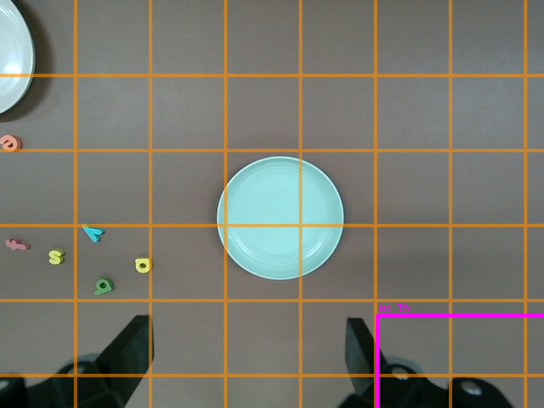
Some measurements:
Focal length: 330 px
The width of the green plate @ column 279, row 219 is 0.198 metres.
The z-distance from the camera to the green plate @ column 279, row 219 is 0.536 metres.
